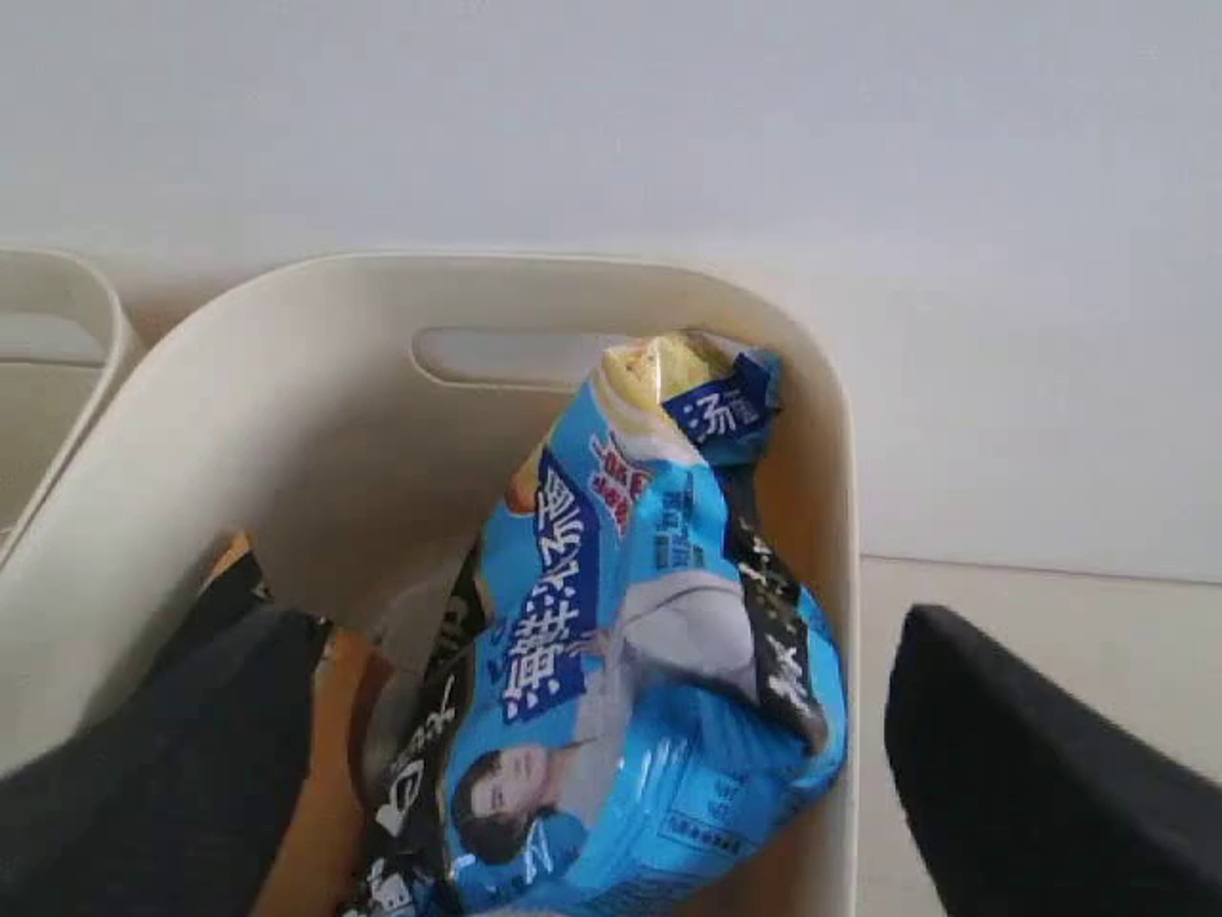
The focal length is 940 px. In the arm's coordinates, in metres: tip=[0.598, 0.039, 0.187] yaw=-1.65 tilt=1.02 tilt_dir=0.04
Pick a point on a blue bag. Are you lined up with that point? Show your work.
Blue bag: at (631, 726)
Going straight down, the gripper lands at: (646, 772)
Error right in the picture ≈ -0.003 m
Error up in the picture ≈ 0.007 m
Picture right, in the arm's axes = (cos(yaw), sin(yaw)) = (cos(-1.65), sin(-1.65)) = (-0.079, -0.997)
Picture up, in the arm's axes = (-sin(yaw), cos(yaw)) = (0.997, -0.079)
Move = error right × picture right + error up × picture up = -0.003 × (-0.079, -0.997) + 0.007 × (0.997, -0.079) = (0.007, 0.002) m
Target = tip + move = (0.598, 0.039) + (0.007, 0.002) = (0.605, 0.041) m
Distance to move = √(0.007² + 0.002²) = 0.007 m
Lined up (within 0.02 m)? 0.007 < 0.02, so yes
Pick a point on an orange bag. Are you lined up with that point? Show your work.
Orange bag: at (340, 767)
Going straight down, the gripper lands at: (646, 772)
Error right in the picture ≈ -0.084 m
Error up in the picture ≈ 0.024 m
Picture right, in the arm's axes = (cos(yaw), sin(yaw)) = (cos(-1.65), sin(-1.65)) = (-0.079, -0.997)
Picture up, in the arm's axes = (-sin(yaw), cos(yaw)) = (0.997, -0.079)
Move = error right × picture right + error up × picture up = -0.084 × (-0.079, -0.997) + 0.024 × (0.997, -0.079) = (0.031, 0.082) m
Target = tip + move = (0.598, 0.039) + (0.031, 0.082) = (0.629, 0.121) m
Distance to move = √(0.031² + 0.082²) = 0.088 m
Lined up (within 0.02 m)? 0.088 ≥ 0.02, so no
